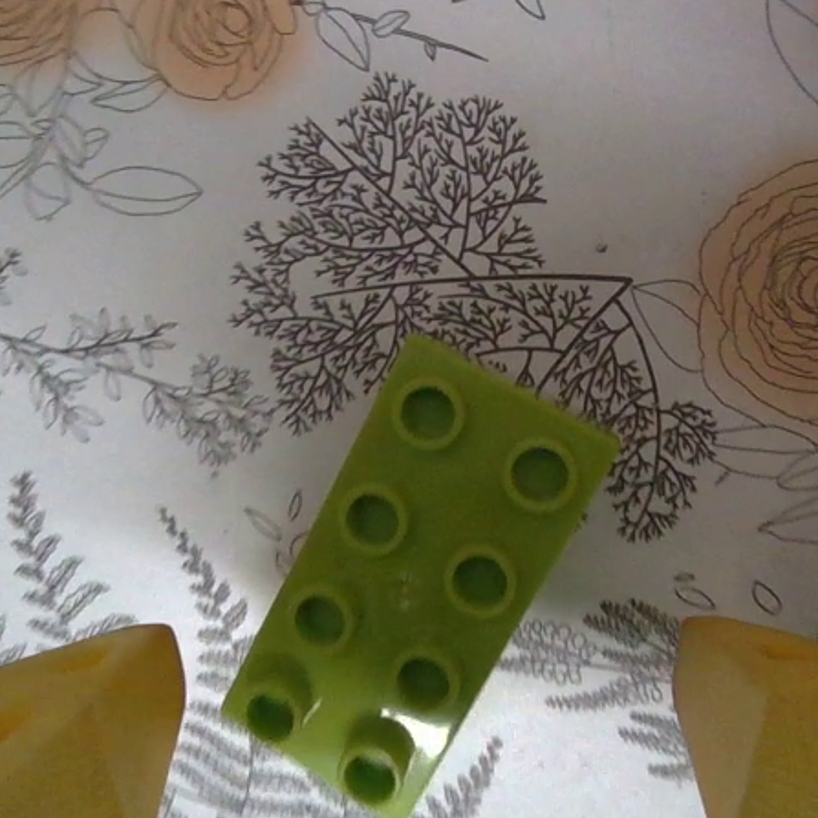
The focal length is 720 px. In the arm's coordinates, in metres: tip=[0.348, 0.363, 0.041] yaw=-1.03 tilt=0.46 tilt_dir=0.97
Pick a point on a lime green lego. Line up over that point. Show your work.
Lime green lego: pixel (425, 579)
Spot straight below the gripper: (434, 647)
Offset right in the picture ≈ -0.001 m
Offset up in the picture ≈ 0.010 m
Picture right, in the arm's axes = (cos(yaw), sin(yaw)) = (cos(-1.03), sin(-1.03)) = (0.515, -0.857)
Picture up, in the arm's axes = (-sin(yaw), cos(yaw)) = (0.857, 0.515)
Move = offset right × picture right + offset up × picture up = -0.001 × (0.515, -0.857) + 0.010 × (0.857, 0.515) = (0.008, 0.006) m
New position = tip + move = (0.348, 0.363) + (0.008, 0.006) = (0.356, 0.369) m
Length of the move = √(0.008² + 0.006²) = 0.010 m
Lined up before the move (within 0.02 m)? 0.010 < 0.02, so yes
